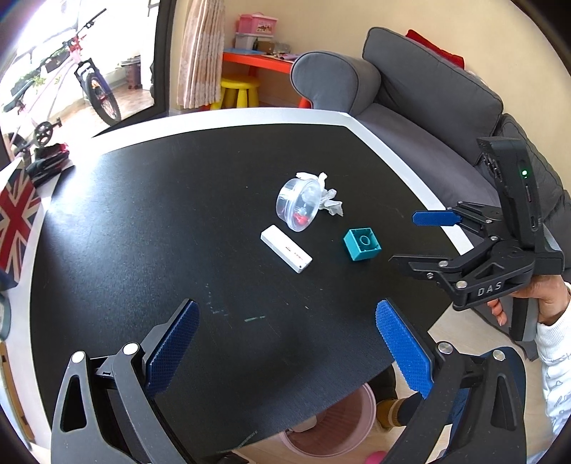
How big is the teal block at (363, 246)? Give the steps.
Actual span ≈ 3.7 cm
Opposite edges: (355, 228), (369, 258)
Span in the image = √((369 − 355)² + (258 − 228)²) = 33 px
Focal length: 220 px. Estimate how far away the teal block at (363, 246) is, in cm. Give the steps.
Distance from the camera = focal length × actual span ÷ span in the image = 220 × 3.7 ÷ 33 = 24.7 cm
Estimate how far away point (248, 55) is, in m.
0.85
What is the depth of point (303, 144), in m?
0.38
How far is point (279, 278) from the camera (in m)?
0.21
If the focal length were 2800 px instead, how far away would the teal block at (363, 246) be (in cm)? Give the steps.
Distance from the camera = focal length × actual span ÷ span in the image = 2800 × 3.7 ÷ 33 = 313.9 cm
